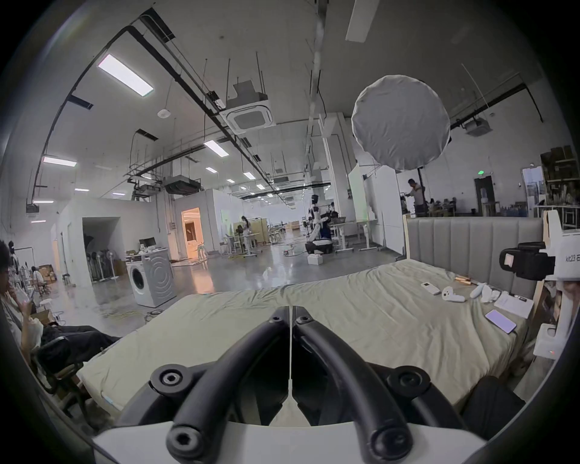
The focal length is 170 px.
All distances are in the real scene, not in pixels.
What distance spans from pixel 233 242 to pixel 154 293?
490.4 cm

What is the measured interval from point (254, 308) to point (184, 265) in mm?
6087

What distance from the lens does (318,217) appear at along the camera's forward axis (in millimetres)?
4346

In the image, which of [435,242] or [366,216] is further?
[366,216]

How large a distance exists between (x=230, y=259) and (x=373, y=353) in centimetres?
581.9

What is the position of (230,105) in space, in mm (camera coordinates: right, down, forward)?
(-1167, -2503, 2651)

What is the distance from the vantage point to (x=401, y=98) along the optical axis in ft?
2.685

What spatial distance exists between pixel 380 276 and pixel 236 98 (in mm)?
3834

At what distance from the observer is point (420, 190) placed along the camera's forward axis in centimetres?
365.9

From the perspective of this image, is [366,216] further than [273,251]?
No

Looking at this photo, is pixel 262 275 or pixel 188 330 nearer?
pixel 188 330

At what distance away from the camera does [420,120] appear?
86.4 centimetres

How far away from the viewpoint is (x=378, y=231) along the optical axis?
385.0 centimetres

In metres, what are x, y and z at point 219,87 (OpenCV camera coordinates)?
(-2.105, -4.330, 3.636)

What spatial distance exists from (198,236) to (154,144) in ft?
15.319

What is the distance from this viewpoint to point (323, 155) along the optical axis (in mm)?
7310

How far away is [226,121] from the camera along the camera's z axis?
2967 mm

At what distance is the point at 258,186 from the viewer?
326.89 inches

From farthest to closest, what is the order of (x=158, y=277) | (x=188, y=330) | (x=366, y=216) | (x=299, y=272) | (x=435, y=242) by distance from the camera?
(x=366, y=216) > (x=299, y=272) > (x=158, y=277) > (x=435, y=242) > (x=188, y=330)

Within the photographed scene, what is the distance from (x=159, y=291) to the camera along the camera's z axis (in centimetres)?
206.0

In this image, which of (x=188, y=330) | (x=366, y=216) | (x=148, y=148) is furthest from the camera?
(x=148, y=148)

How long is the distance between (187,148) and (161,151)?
140.0cm

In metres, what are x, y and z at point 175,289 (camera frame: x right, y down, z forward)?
(-1.986, 0.986, 2.441)
